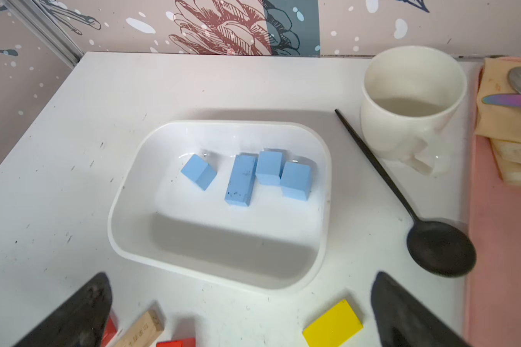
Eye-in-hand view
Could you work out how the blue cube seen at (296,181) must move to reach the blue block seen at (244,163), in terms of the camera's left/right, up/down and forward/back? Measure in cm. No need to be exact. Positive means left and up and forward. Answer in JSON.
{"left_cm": 6, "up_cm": 1, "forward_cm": 5}

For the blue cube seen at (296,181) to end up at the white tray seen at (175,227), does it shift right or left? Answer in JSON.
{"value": "left"}

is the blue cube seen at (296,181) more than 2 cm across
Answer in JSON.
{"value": true}

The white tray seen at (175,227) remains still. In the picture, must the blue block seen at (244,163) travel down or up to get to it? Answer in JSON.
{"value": "down"}

